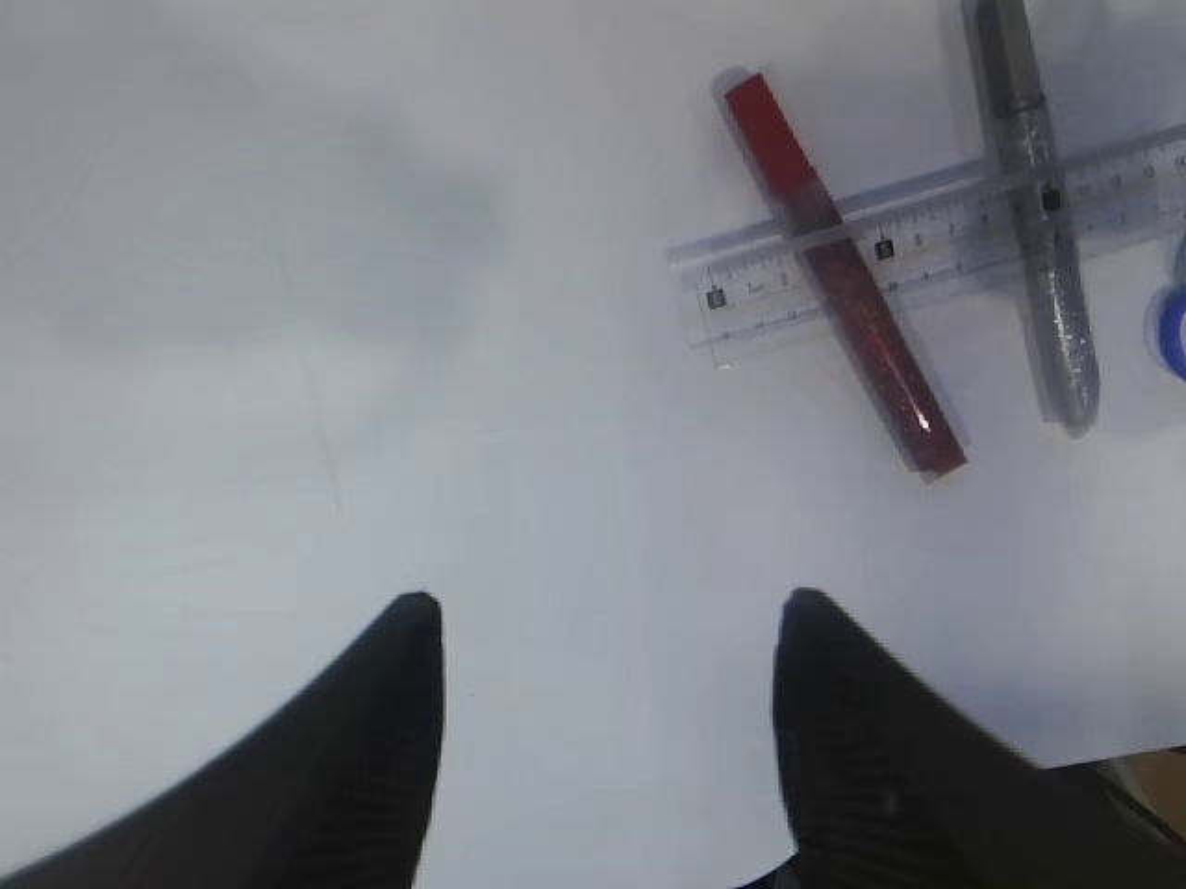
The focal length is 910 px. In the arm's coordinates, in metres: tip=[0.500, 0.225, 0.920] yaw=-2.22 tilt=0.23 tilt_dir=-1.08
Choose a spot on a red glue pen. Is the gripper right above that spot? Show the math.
Red glue pen: at (908, 402)
Going straight down, the gripper lands at: (554, 440)
Offset right in the image ≈ 0.101 m
Offset up in the image ≈ 0.013 m
Image right, in the arm's axes = (cos(yaw), sin(yaw)) = (cos(-2.22), sin(-2.22)) = (-0.605, -0.797)
Image up, in the arm's axes = (-sin(yaw), cos(yaw)) = (0.797, -0.605)
Move = offset right × image right + offset up × image up = 0.101 × (-0.605, -0.797) + 0.013 × (0.797, -0.605) = (-0.051, -0.088) m
New position = tip + move = (0.500, 0.225) + (-0.051, -0.088) = (0.449, 0.137) m
Distance to move = √((-0.051)² + (-0.088)²) = 0.102 m
Lined up (within 0.02 m)? 0.102 ≥ 0.02, so no
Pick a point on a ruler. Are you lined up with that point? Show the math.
Ruler: at (933, 236)
Going straight down, the gripper lands at: (554, 440)
Offset right in the image ≈ 0.110 m
Offset up in the image ≈ 0.061 m
Image right, in the arm's axes = (cos(yaw), sin(yaw)) = (cos(-2.22), sin(-2.22)) = (-0.605, -0.797)
Image up, in the arm's axes = (-sin(yaw), cos(yaw)) = (0.797, -0.605)
Move = offset right × image right + offset up × image up = 0.110 × (-0.605, -0.797) + 0.061 × (0.797, -0.605) = (-0.018, -0.125) m
New position = tip + move = (0.500, 0.225) + (-0.018, -0.125) = (0.482, 0.100) m
Distance to move = √((-0.018)² + (-0.125)²) = 0.126 m
Lined up (within 0.02 m)? 0.126 ≥ 0.02, so no
